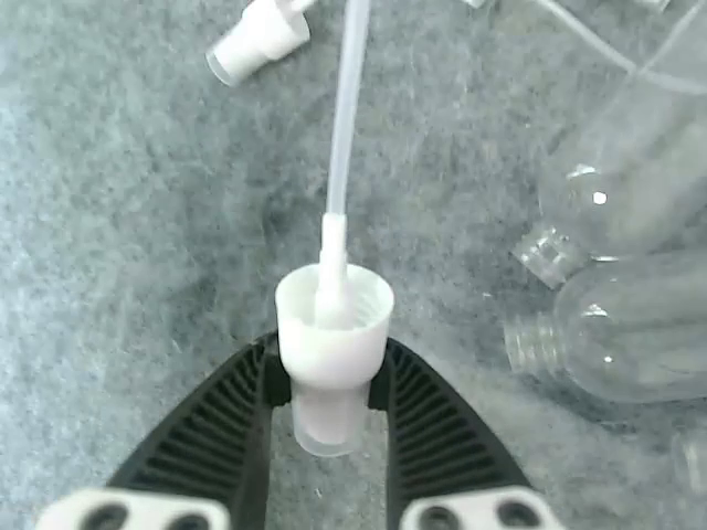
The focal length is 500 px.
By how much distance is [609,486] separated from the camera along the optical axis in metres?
0.165

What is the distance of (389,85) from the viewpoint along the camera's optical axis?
200 mm

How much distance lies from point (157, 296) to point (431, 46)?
167 millimetres

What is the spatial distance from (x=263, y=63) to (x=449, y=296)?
0.131 metres

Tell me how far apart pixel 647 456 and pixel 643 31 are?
0.457ft

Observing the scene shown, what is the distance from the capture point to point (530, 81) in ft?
0.588

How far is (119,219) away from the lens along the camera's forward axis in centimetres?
25.3

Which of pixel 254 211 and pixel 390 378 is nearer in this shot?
pixel 390 378

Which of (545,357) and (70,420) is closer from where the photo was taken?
(545,357)

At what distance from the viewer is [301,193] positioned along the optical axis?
0.701 feet

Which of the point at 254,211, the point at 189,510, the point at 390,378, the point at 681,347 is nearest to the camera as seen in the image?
the point at 189,510

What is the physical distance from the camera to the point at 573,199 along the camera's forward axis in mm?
172

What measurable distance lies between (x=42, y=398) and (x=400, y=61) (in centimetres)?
24.9

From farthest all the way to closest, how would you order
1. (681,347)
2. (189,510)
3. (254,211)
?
(254,211) > (681,347) > (189,510)

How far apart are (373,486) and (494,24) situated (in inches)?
7.10

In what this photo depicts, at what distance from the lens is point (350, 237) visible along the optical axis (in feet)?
0.669

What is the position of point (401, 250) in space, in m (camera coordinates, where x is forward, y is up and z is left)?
(0.195, 0.005, -0.020)

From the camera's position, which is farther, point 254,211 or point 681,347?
point 254,211

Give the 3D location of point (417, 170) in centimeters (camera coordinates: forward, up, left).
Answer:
(19.4, 3.6, -2.6)

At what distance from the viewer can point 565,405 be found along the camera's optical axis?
17.1 centimetres

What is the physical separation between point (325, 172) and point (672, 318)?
13.5cm

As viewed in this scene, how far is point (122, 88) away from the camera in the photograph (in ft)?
0.842

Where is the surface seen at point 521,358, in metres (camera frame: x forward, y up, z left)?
(0.177, -0.034, -0.061)
